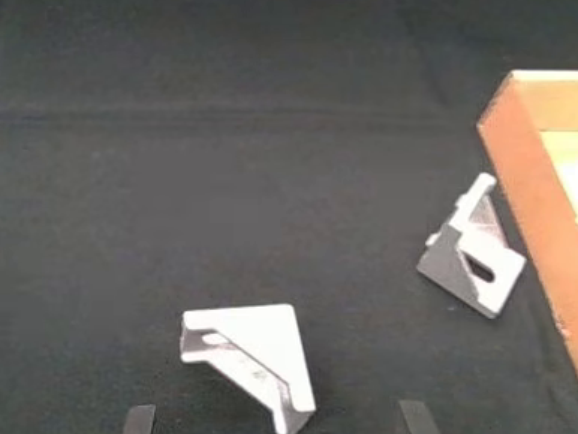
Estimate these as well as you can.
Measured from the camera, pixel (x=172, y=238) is 25.8 centimetres away.
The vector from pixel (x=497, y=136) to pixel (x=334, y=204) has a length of 9.5 centimetres.
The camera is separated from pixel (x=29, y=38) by 30.5 centimetres.
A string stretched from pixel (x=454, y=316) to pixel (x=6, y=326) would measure 18.8 centimetres.
